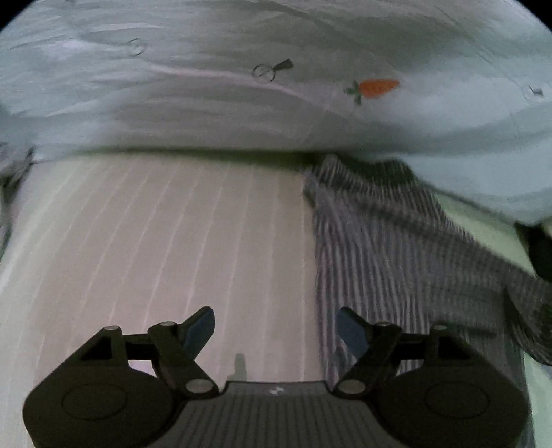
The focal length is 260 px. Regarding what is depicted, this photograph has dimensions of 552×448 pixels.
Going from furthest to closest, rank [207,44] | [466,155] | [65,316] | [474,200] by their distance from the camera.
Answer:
[474,200]
[466,155]
[207,44]
[65,316]

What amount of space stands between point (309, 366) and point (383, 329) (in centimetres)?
16.2

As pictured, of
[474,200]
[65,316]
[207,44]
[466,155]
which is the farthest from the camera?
[474,200]

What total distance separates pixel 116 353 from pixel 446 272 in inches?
15.45

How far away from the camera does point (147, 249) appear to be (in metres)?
0.277

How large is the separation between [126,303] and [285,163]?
0.327 m

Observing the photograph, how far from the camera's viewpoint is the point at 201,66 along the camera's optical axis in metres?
0.275

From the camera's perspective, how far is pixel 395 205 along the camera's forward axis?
36.5 centimetres

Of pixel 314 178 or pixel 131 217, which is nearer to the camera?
pixel 131 217

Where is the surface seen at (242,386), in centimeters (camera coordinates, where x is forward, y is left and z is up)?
(6.0, 0.9, -3.6)

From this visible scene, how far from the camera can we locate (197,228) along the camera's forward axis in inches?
12.13

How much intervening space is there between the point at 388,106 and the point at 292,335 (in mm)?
323

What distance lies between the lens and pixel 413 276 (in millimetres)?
292

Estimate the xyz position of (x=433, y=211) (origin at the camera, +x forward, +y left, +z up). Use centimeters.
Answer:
(36.3, -25.6, 6.2)

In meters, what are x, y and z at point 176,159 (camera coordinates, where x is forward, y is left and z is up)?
(0.384, 0.163, 0.149)

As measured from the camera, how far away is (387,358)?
0.240ft

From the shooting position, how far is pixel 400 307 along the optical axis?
257 mm

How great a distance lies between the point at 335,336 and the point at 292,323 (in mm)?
47

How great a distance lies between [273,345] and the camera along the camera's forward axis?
24.1 centimetres

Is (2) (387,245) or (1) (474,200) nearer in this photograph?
(2) (387,245)

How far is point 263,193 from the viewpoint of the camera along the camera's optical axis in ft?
1.203

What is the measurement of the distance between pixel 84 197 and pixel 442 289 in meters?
0.526

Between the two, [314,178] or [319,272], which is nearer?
[319,272]
